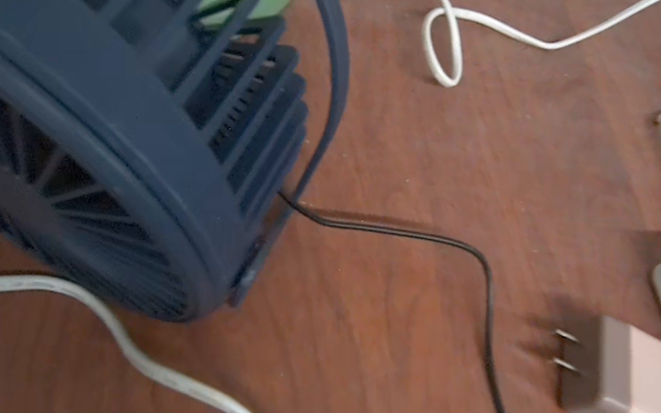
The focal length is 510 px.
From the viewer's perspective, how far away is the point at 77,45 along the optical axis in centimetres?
9.1

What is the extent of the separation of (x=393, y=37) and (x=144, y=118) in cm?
21.8

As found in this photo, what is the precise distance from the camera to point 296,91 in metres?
0.14

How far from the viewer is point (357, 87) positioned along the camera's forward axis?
26.8cm

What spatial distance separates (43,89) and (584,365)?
0.23 m

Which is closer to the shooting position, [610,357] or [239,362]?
[239,362]

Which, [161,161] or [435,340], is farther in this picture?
[435,340]

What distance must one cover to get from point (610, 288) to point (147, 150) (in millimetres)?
249

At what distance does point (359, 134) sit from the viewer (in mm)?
256

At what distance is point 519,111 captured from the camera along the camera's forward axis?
29.8 cm

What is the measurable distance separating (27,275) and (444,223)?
0.583 feet

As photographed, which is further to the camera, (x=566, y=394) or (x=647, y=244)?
(x=647, y=244)

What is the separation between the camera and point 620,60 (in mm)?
347

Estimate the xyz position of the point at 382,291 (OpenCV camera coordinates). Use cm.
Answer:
(2.3, 3.5, 22.5)

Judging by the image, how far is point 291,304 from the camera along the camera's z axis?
21.0 centimetres

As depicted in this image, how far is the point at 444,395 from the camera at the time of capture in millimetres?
215

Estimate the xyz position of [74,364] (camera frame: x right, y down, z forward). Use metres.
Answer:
(-0.089, 0.051, 0.178)

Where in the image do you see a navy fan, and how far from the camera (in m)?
[9,90], 0.087 m
